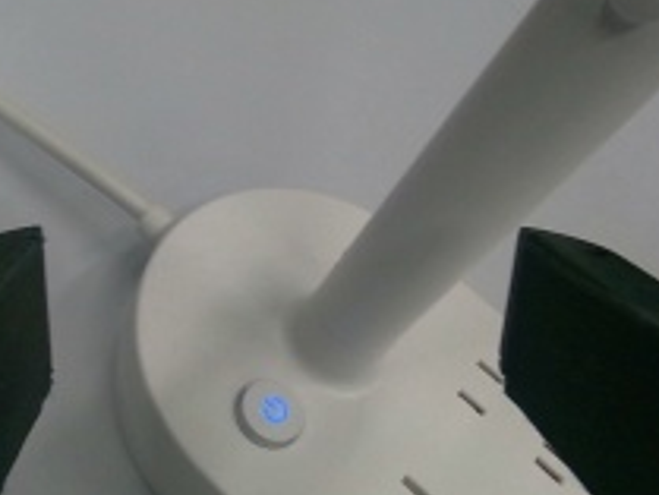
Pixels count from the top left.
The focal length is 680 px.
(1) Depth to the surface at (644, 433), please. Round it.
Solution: 3in
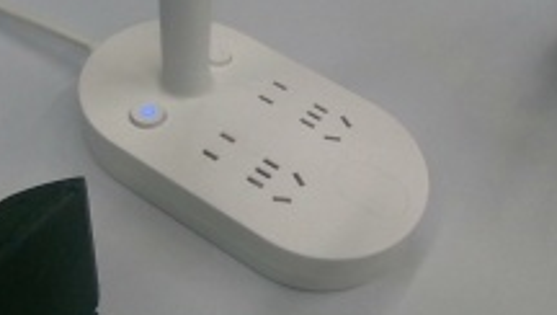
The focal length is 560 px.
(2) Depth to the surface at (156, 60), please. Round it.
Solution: 11in
